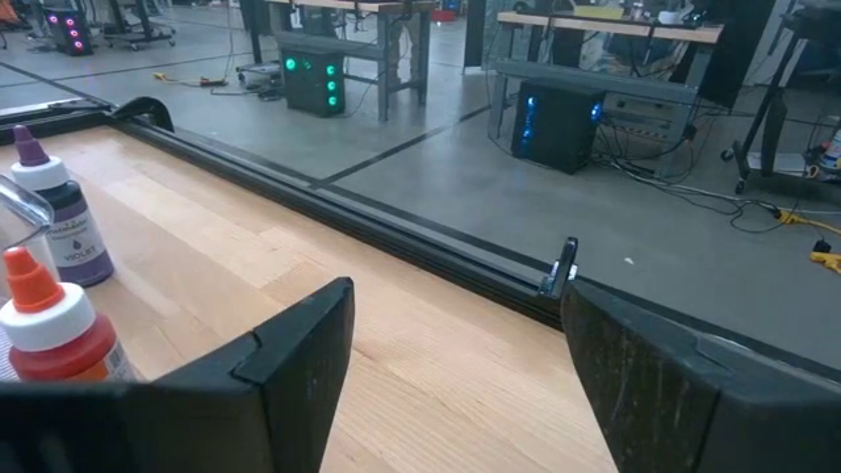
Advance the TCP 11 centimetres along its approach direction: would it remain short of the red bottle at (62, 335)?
No

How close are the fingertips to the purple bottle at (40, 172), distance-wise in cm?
Distance is 32.3 centimetres.

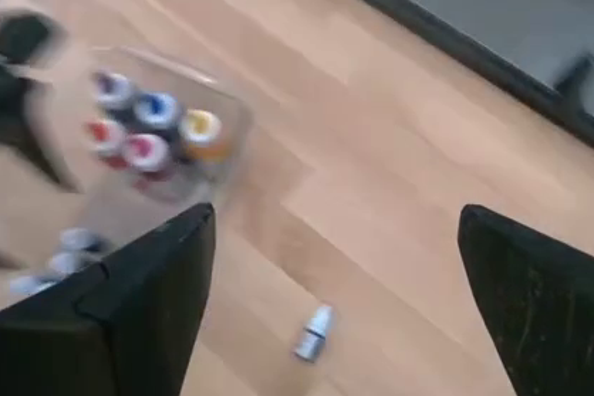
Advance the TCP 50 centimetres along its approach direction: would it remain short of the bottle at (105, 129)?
No

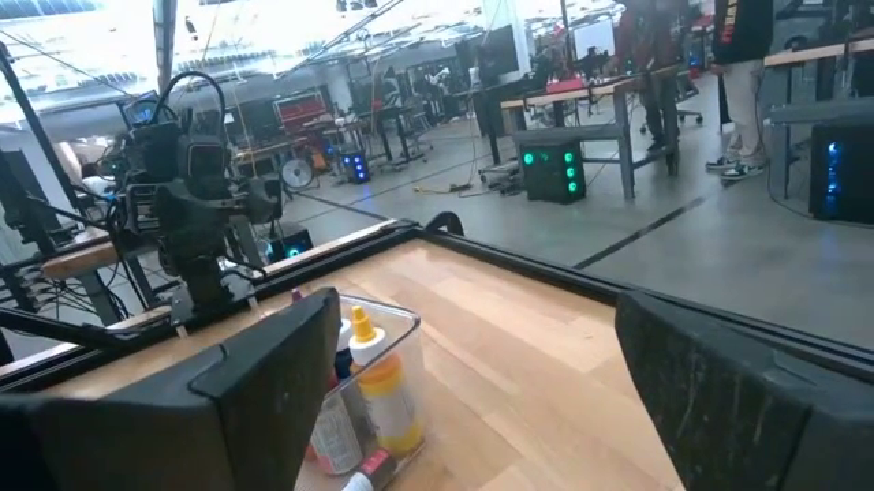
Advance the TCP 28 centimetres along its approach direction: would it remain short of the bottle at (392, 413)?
No

